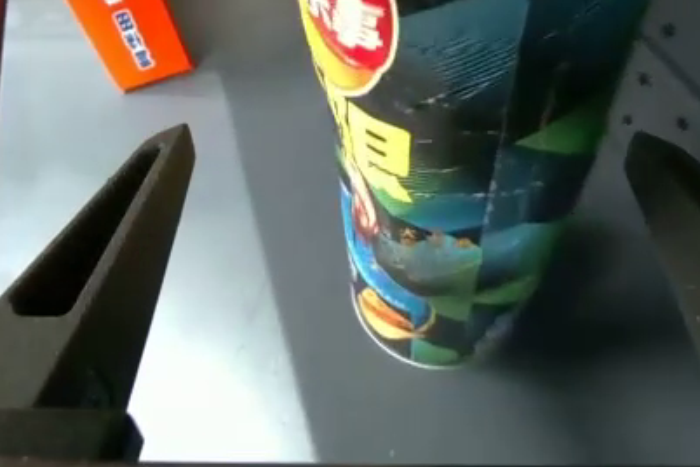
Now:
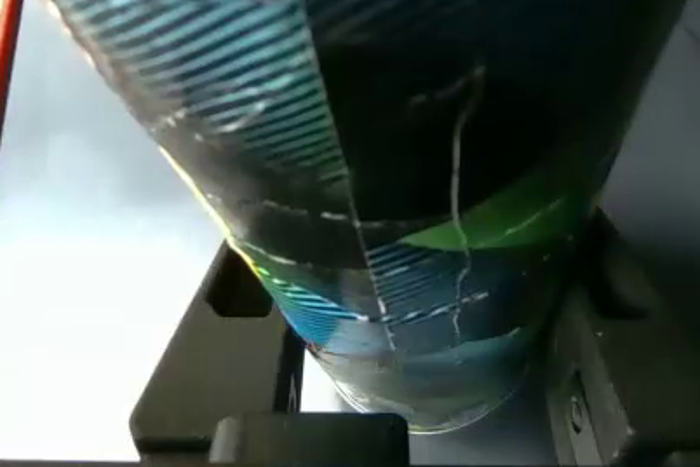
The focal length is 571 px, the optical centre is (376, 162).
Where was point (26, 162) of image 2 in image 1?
[18, 192]
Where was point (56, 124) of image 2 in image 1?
[43, 158]
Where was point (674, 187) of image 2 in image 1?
hidden
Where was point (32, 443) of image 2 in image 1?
hidden
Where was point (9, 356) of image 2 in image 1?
hidden
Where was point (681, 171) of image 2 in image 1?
hidden
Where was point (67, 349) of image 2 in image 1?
hidden
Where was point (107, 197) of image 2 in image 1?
hidden
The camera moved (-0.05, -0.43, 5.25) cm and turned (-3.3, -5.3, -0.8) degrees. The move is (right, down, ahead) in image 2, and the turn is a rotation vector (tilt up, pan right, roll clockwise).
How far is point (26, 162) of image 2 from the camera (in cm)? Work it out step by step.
In image 1: (18, 192)
Lens distortion: small
Without the rotation = (18, 192) rotated by (3.3, 5.3, 0.8) degrees = (88, 154)
Parallax in x = 88 - 26 = 62 px
Pixels from centre = 88 - 376 = -288 px
Depth = (focal length * move right - pixels from centre * move ahead) / parallax = (571 * (-0.05) - (-288) * 5.25) / 62 = (-28.55 - (-1512)) / 62 = 1483.45 / 62 = 23.9 cm
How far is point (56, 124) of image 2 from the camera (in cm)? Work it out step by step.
In image 1: (43, 158)
Lens distortion: small
Without the rotation = (43, 158) rotated by (3.3, 5.3, 0.8) degrees = (110, 122)
Parallax in x = 110 - 56 = 54 px
Pixels from centre = 110 - 376 = -266 px
Depth = (focal length * move right - pixels from centre * move ahead) / parallax = (571 * (-0.05) - (-266) * 5.25) / 54 = (-28.55 - (-1396.5)) / 54 = 1367.95 / 54 = 25.3 cm
